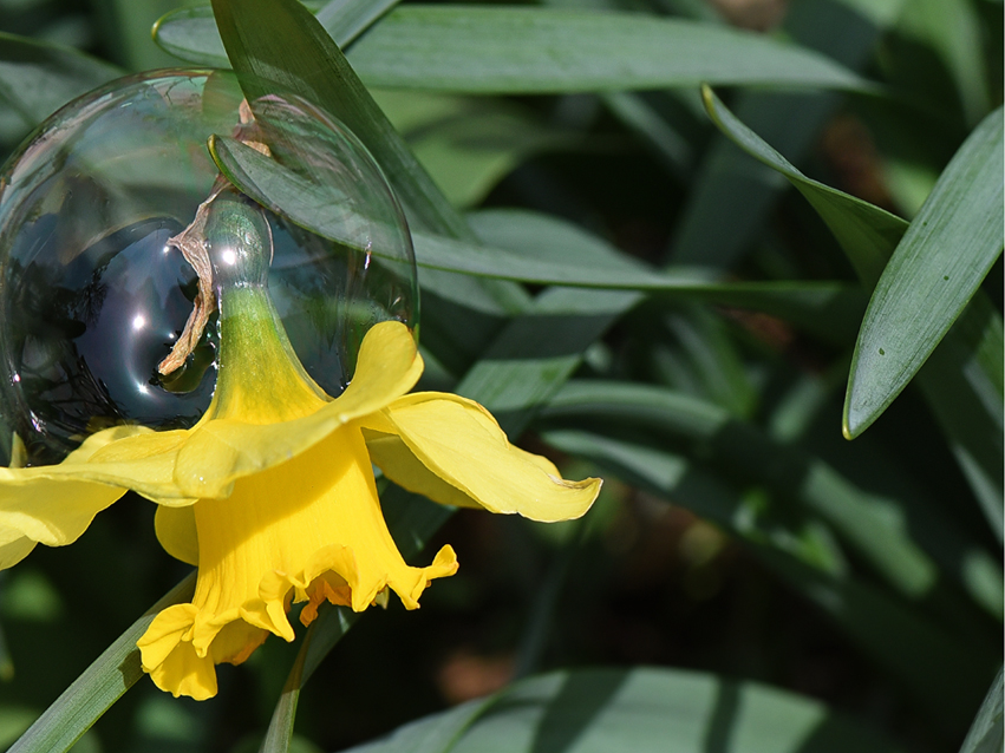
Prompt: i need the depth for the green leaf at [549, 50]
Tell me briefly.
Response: Approximately 176 mm.

